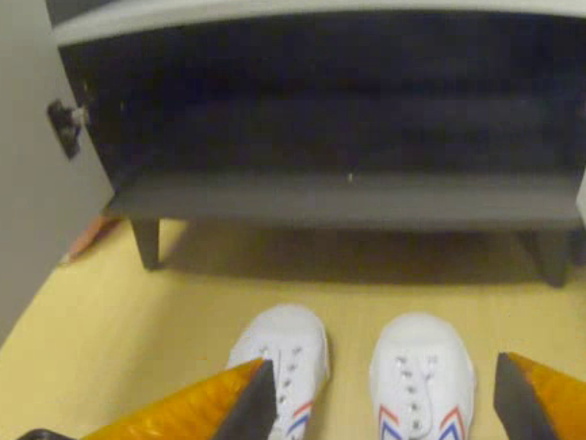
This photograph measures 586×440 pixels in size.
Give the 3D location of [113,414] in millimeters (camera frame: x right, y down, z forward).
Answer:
(-184, 213, 357)

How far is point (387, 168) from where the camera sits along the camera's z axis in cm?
40.3

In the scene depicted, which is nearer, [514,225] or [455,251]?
[514,225]

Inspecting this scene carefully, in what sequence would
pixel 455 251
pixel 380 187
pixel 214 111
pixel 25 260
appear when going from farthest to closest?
pixel 214 111 → pixel 455 251 → pixel 380 187 → pixel 25 260

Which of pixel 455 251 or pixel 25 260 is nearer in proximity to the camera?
pixel 25 260

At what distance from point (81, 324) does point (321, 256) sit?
0.983 ft

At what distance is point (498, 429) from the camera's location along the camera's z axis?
0.945ft

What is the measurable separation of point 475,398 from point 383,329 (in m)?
0.107

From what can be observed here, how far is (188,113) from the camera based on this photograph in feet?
1.855

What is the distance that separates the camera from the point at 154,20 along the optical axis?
30.3cm

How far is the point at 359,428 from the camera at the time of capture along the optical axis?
12.57 inches

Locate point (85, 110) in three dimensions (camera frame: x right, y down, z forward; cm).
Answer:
(-20.4, -11.1, 37.1)

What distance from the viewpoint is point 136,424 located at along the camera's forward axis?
0.348ft

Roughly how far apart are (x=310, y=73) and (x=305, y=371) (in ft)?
1.483

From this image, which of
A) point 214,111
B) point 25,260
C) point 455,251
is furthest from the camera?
point 214,111

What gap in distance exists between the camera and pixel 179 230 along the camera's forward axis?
56.0 centimetres

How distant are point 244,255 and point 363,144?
200 mm

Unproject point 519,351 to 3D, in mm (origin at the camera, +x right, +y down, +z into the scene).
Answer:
(200, 143, 342)

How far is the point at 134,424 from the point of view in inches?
4.16

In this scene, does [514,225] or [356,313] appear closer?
[514,225]

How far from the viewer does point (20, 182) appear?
0.304m

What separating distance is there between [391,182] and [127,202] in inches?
10.25

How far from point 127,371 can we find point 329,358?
8.11 inches
